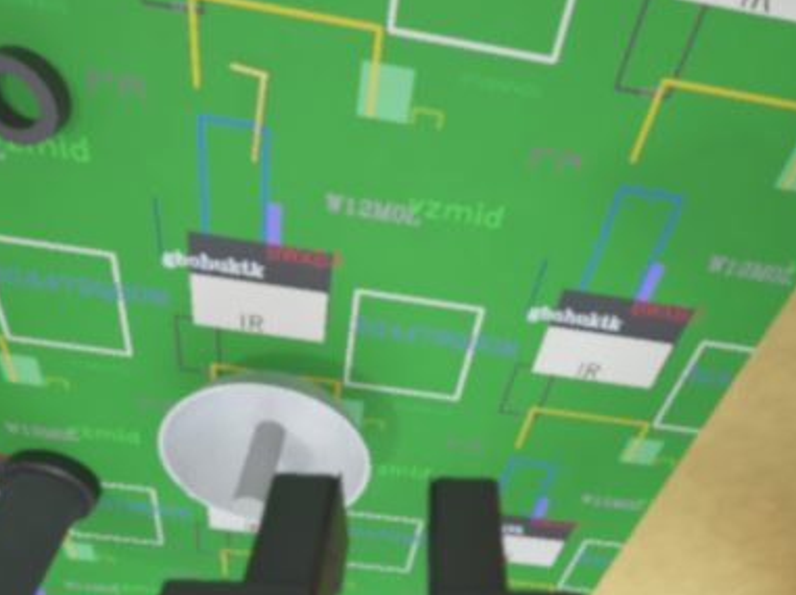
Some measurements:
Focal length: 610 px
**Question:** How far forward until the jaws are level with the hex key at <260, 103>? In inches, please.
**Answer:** 11.2 inches

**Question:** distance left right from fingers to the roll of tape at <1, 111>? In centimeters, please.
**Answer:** Left by 24.7 centimeters

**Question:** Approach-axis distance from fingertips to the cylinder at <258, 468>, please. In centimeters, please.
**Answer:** 23.7 centimeters

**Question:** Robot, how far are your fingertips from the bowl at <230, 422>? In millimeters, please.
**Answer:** 420 millimeters

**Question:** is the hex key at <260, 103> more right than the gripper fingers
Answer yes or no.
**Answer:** No

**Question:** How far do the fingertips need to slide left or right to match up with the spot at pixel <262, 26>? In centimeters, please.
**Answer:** Left by 8.9 centimeters

